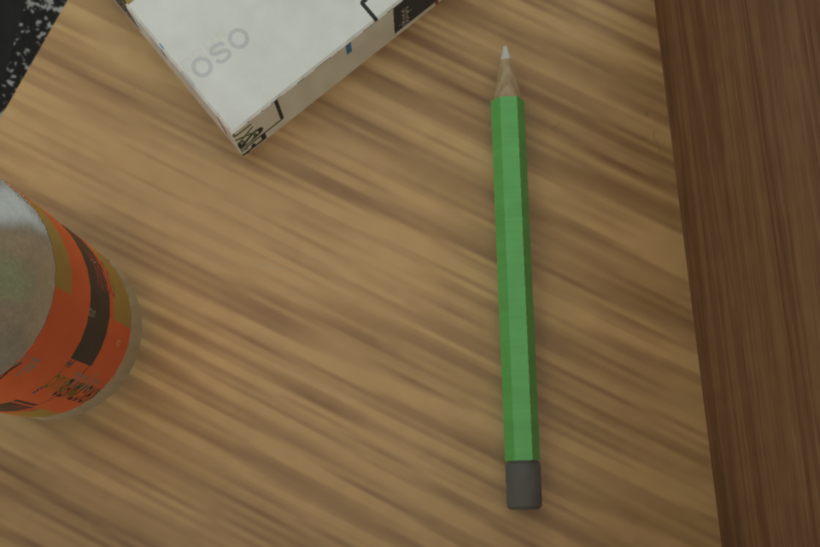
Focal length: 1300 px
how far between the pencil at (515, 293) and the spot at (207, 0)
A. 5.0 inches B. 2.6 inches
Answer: A
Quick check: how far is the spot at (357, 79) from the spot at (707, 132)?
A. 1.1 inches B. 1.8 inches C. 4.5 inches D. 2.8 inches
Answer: C
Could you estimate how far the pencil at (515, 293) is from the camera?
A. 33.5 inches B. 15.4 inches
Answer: B
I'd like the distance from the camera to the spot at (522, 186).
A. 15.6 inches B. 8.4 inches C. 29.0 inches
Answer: A
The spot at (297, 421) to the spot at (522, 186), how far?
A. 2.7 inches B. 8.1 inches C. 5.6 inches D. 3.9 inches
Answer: D
